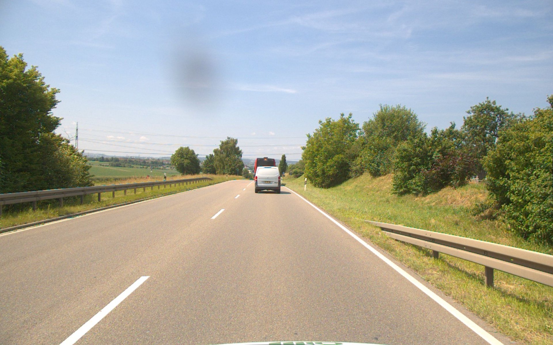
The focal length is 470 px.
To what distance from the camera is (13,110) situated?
17880 mm

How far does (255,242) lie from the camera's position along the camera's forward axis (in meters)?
10.1

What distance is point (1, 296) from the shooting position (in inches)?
220

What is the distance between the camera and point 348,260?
8075 millimetres

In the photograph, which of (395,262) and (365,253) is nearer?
(395,262)

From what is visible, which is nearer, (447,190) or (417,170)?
(447,190)

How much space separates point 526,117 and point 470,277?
29.2ft

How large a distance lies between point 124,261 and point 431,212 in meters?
12.2

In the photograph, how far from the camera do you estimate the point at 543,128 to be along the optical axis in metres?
12.3

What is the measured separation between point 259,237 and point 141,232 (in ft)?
9.80

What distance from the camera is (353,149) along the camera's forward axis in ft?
159

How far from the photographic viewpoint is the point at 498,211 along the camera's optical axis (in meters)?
14.2

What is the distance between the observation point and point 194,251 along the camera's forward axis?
871 centimetres

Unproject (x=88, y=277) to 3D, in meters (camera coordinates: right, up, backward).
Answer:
(-2.70, -1.44, -6.53)

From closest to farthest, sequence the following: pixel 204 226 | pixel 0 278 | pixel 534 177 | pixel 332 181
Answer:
pixel 0 278
pixel 534 177
pixel 204 226
pixel 332 181

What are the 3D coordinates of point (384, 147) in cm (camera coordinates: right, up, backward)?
(856, 179, -3846)

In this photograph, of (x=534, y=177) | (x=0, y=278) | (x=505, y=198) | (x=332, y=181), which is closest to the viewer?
(x=0, y=278)

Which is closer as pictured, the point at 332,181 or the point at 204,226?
the point at 204,226

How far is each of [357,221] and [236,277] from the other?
715cm

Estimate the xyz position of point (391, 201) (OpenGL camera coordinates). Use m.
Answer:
(5.71, -1.58, -23.97)

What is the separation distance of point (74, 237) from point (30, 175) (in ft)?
35.7

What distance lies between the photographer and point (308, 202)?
23.5 m

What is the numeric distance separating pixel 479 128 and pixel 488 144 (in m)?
36.8
